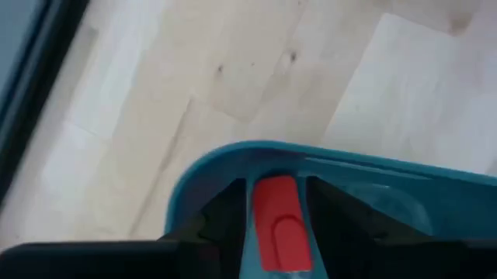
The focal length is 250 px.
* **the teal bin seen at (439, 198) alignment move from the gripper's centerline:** 89 millimetres to the right and 18 millimetres down
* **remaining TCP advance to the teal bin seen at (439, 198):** 17 millimetres
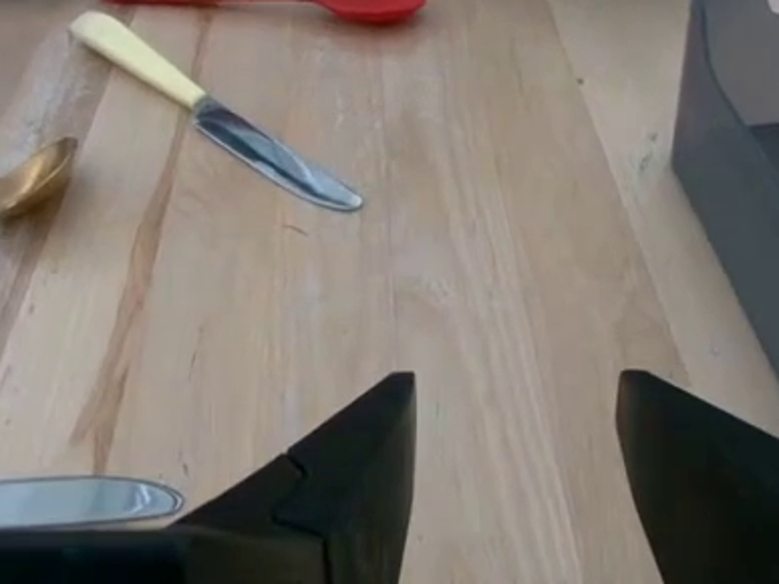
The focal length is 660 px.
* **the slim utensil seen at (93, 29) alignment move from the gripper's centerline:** 202 millimetres to the left and 62 millimetres up
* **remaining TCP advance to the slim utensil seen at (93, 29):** 273 millimetres
